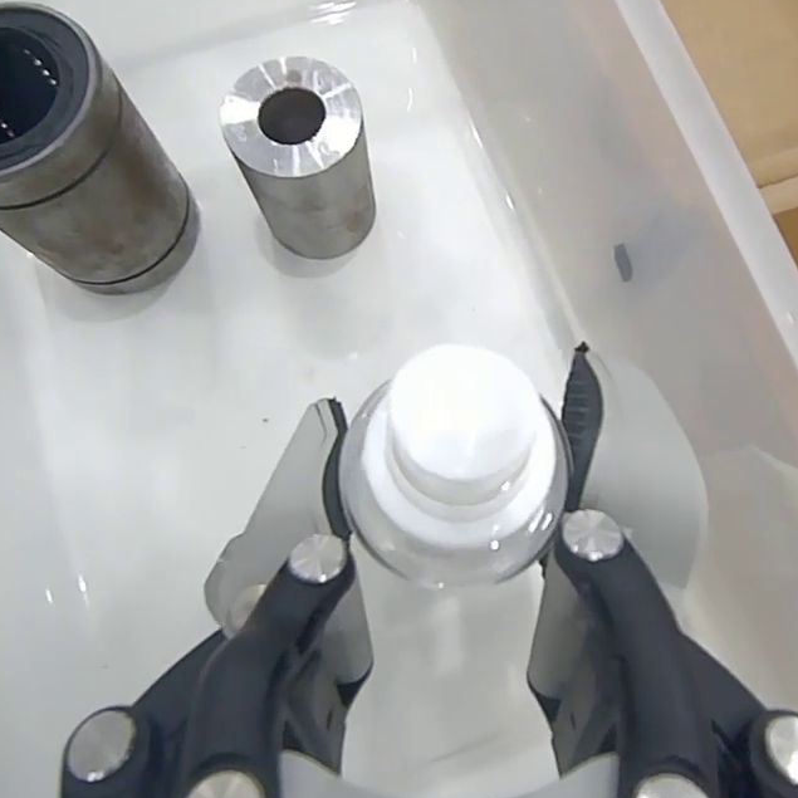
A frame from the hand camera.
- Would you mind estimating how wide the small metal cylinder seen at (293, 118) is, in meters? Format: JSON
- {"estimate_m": 0.036}
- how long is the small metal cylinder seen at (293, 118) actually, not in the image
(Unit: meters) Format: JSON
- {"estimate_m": 0.059}
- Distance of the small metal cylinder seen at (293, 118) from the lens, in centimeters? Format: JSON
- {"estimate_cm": 17.0}
